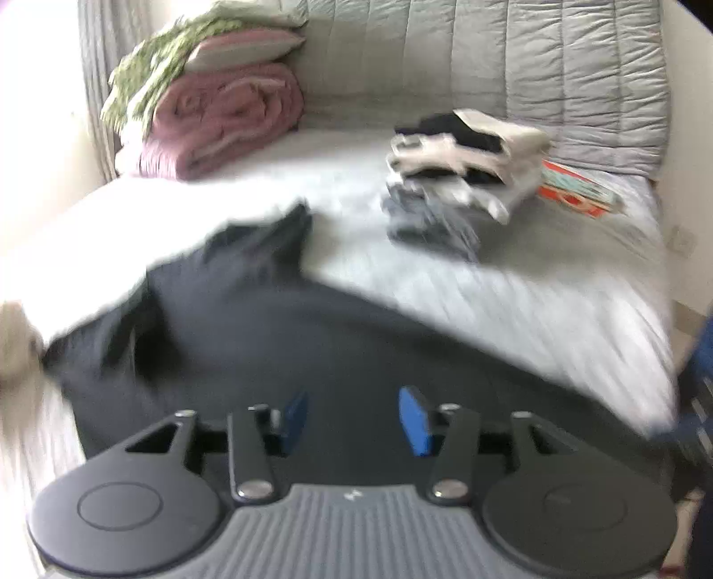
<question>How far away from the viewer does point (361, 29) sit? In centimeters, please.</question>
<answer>71.9 cm</answer>
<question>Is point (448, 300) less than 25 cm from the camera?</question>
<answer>Nope</answer>
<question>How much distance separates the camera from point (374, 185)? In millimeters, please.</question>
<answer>561 mm</answer>
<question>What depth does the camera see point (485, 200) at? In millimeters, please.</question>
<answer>341 mm</answer>
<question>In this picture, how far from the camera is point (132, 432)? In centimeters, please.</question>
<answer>23.6 cm</answer>
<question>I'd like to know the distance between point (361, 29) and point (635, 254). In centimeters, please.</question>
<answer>92.8 cm</answer>
